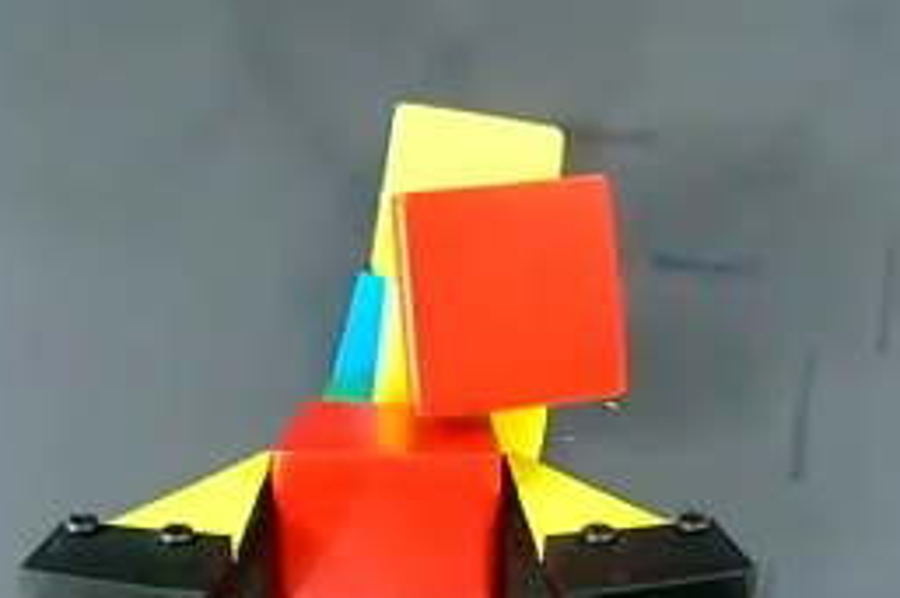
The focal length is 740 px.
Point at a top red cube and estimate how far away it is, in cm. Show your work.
Location: (513, 299)
Edges: (501, 187), (522, 403)
Size in the image = √((522 − 501)² + (403 − 187)²) = 217 px
Physical size ≈ 2.9 cm
Distance = focal length × physical size / size in the image = 740 × 2.9 / 217 = 9.9 cm
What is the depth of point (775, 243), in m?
0.219
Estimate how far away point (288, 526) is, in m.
0.088
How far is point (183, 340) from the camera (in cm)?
20.9
